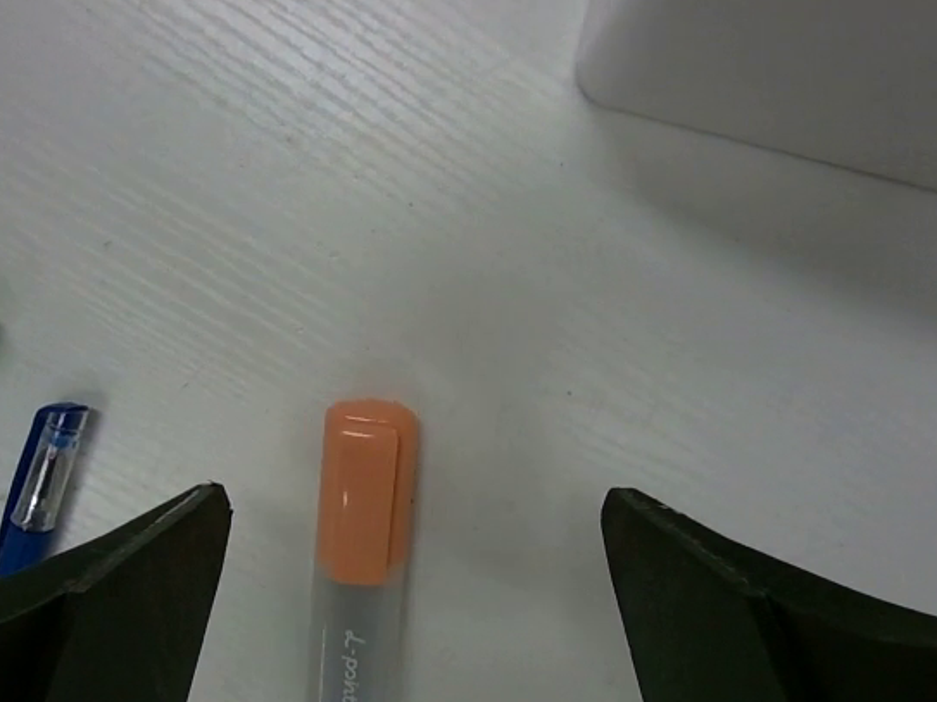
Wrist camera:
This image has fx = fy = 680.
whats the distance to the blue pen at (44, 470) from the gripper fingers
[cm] roughly 9.8 centimeters
